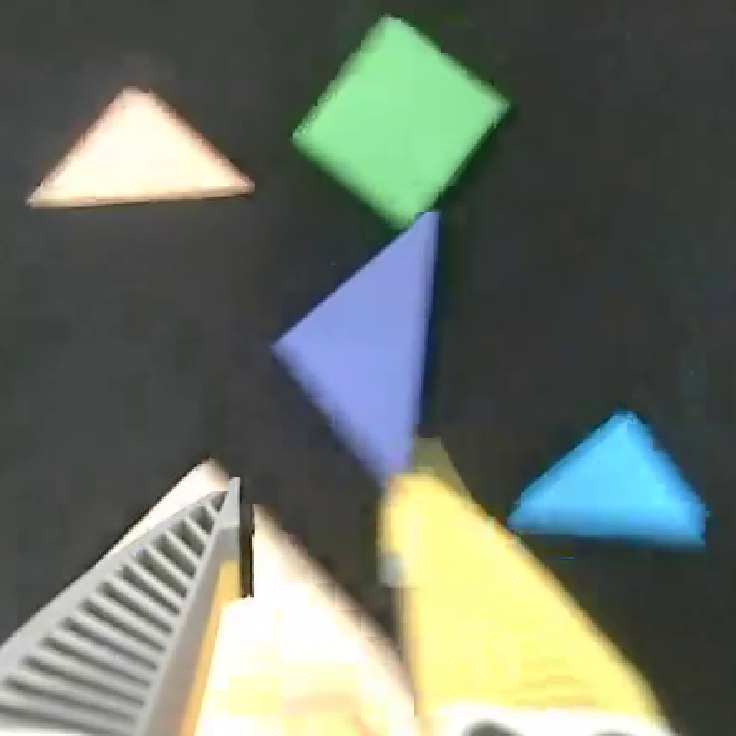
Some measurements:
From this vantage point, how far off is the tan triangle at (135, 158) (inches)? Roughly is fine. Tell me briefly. Maybe 7 inches.
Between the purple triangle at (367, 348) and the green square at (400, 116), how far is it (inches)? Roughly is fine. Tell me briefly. approx 2 inches
